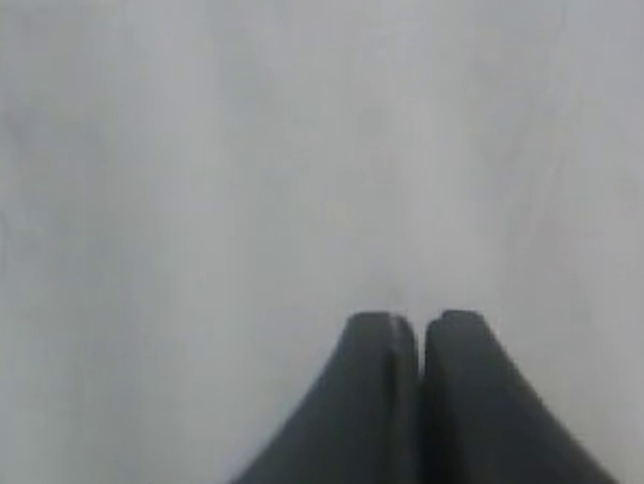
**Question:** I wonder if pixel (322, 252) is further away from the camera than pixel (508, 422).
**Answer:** Yep

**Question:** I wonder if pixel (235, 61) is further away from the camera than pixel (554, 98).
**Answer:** Nope

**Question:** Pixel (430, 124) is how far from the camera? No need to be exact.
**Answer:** 83 cm

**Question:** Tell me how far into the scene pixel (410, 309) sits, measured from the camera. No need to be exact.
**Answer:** 82 cm

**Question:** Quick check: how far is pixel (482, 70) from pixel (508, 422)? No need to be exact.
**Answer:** 78 cm

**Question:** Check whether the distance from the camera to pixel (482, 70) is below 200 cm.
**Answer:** Yep

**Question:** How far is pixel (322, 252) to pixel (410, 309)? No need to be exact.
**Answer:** 9 cm

